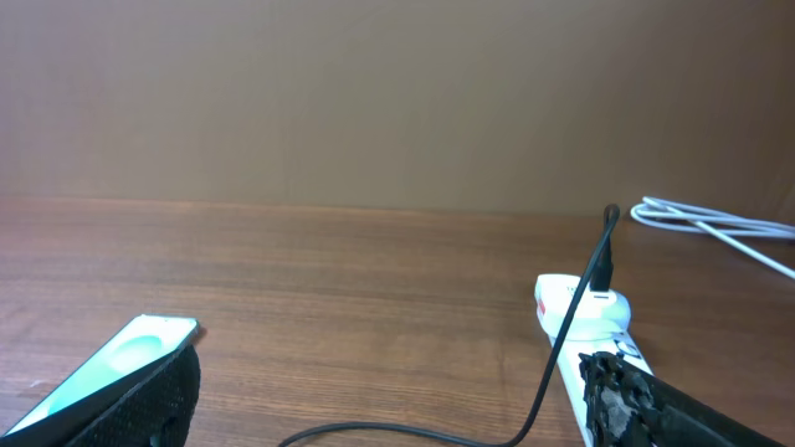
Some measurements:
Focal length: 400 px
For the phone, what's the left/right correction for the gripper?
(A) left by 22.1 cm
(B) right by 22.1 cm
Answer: (A)
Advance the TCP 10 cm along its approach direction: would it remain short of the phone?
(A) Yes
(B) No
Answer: (A)
